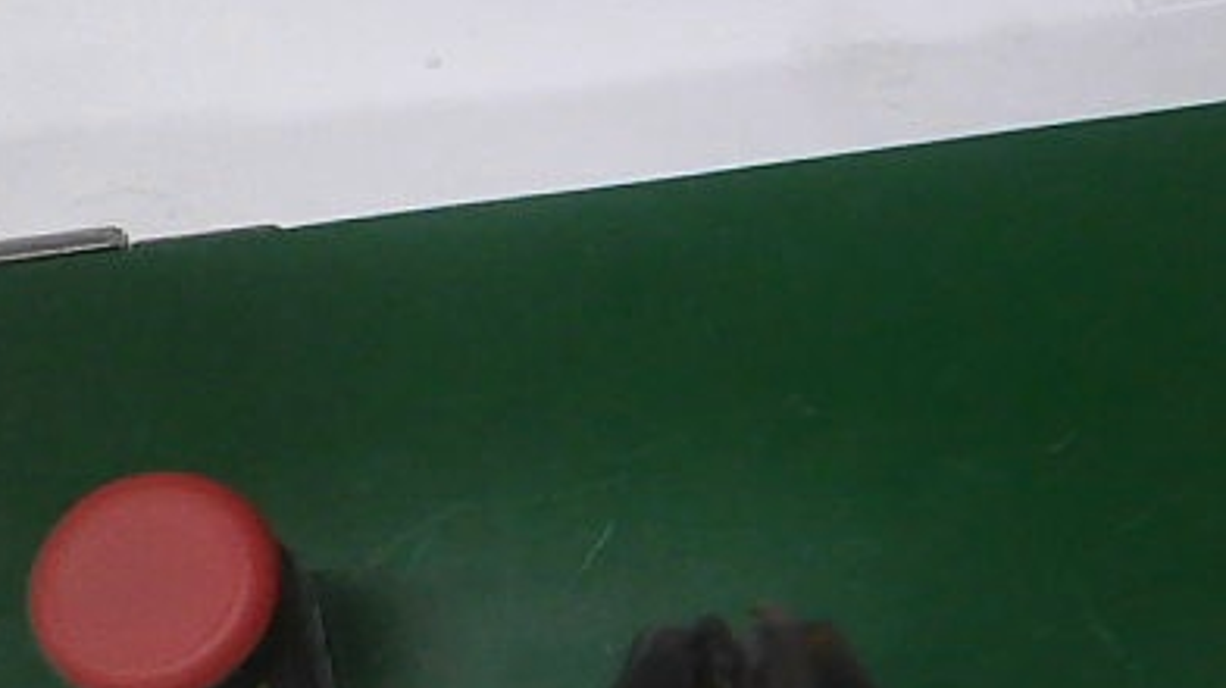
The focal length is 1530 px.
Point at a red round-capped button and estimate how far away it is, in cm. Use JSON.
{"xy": [157, 570], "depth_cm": 26.1}
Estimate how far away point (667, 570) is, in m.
0.324
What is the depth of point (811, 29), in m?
0.456
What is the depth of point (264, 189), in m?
0.425
